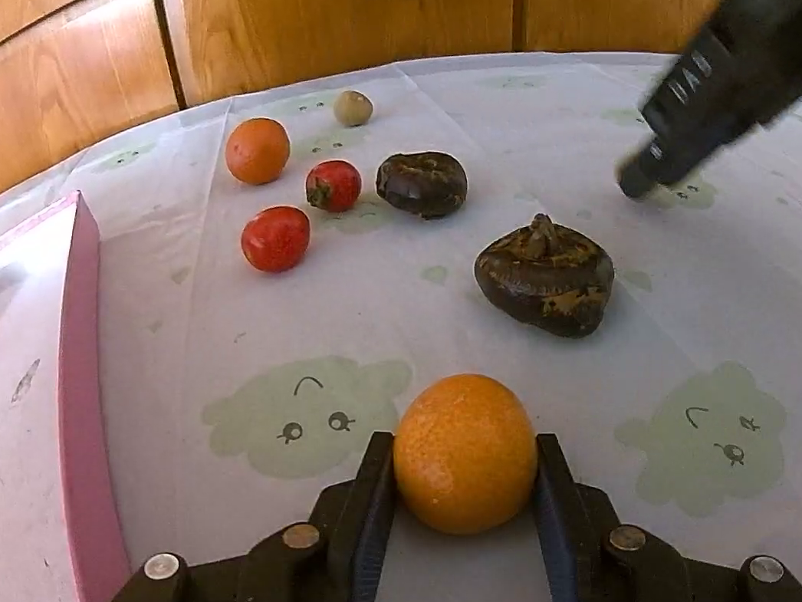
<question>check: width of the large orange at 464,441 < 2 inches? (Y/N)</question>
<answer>Y</answer>
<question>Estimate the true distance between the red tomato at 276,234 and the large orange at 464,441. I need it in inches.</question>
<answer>Roughly 4.9 inches</answer>
